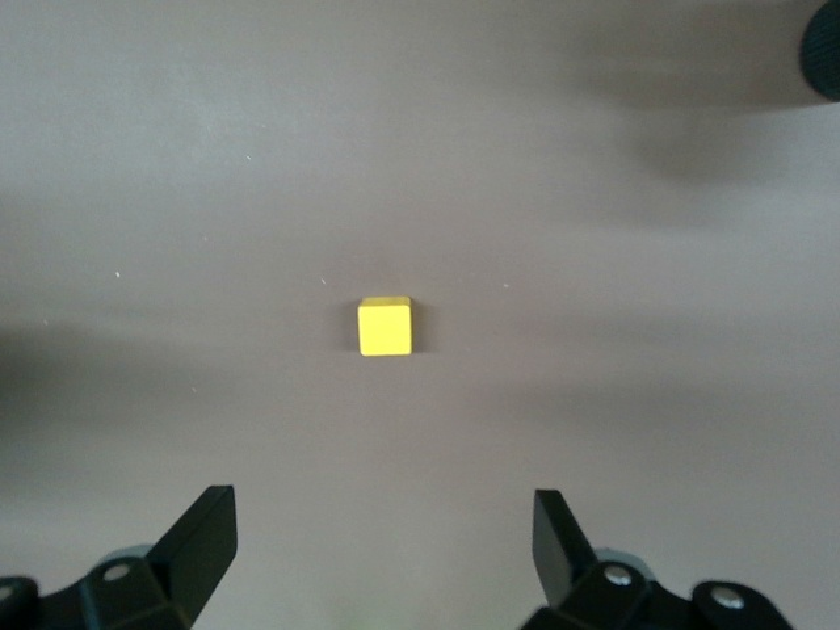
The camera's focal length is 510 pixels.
gripper lateral delta to the block seen at <386, 328>: Left 2cm.
tool tip to the block seen at <386, 328> along axis: 33cm.
